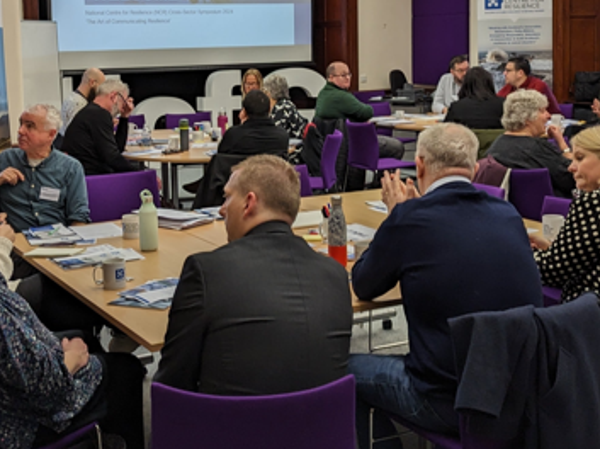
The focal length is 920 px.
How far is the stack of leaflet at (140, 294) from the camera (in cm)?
300.6
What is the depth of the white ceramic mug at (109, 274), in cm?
312.7
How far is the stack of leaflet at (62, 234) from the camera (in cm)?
391.4
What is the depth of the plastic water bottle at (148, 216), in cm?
367.0
